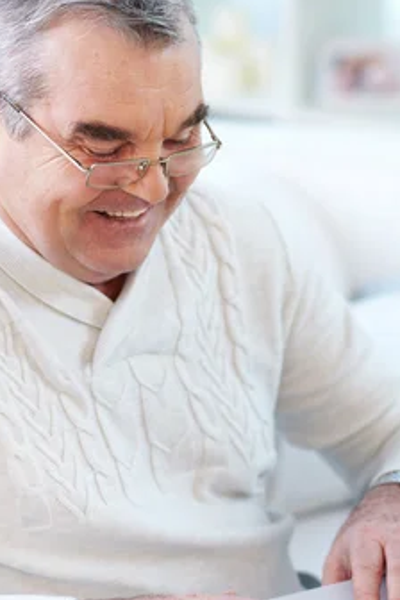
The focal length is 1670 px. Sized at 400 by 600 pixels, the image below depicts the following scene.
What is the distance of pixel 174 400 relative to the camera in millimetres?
1608

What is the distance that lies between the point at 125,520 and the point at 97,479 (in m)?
0.05

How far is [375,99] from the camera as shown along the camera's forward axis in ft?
11.5

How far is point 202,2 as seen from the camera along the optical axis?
3.89m

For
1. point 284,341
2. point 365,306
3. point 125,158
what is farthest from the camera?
point 365,306

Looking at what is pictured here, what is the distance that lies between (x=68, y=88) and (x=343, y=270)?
1.12m

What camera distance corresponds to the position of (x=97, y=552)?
1552 millimetres

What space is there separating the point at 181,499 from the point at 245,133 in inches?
42.3

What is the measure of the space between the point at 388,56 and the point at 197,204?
187 centimetres

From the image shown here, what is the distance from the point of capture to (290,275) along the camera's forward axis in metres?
1.71

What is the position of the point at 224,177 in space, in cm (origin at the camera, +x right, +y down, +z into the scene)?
(3, -17, 236)

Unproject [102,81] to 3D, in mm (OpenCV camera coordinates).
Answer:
(-83, -187, 1417)

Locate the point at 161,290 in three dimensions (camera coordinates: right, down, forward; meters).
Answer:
(-0.04, -0.01, 1.63)

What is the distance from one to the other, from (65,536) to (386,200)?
1100 millimetres

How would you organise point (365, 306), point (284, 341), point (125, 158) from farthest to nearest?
point (365, 306) → point (284, 341) → point (125, 158)

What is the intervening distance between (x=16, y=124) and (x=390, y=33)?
2431 mm

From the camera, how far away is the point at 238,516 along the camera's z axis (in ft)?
5.48

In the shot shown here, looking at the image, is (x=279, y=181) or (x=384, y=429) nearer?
(x=384, y=429)

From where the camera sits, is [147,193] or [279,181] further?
[279,181]

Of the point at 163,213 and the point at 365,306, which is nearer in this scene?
the point at 163,213

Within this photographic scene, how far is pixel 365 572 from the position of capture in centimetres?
153

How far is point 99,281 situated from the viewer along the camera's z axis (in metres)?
1.56

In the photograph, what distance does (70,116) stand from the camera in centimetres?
143
